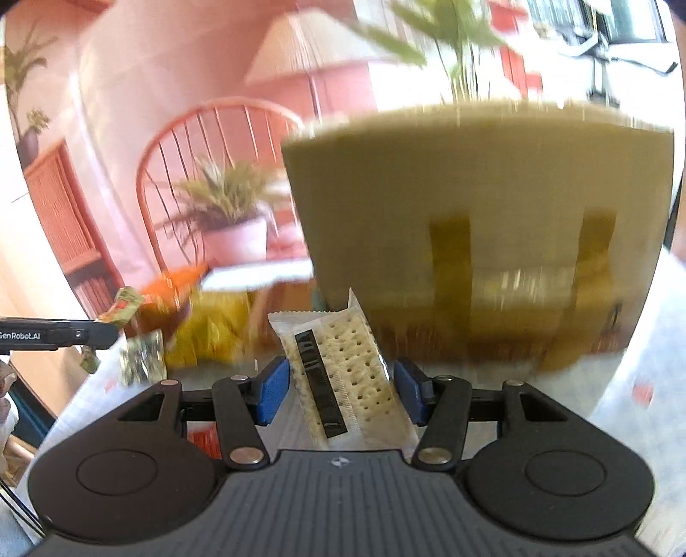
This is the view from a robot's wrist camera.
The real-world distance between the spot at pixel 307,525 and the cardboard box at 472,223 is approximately 8.5 in.
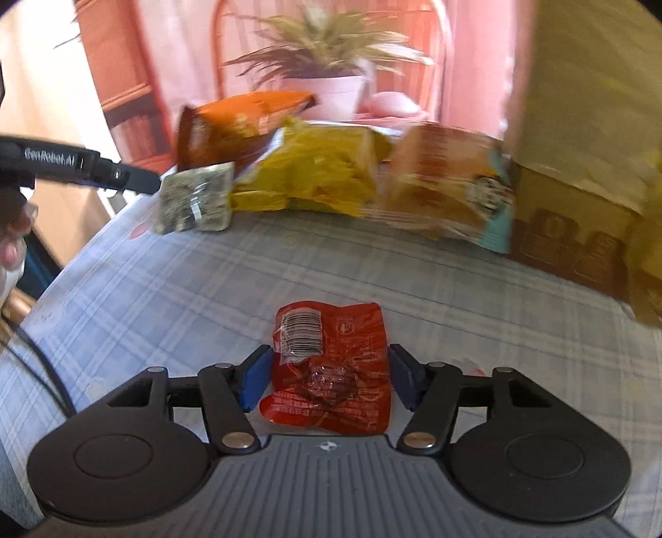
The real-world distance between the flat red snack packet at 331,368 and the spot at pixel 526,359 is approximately 4.5 in.
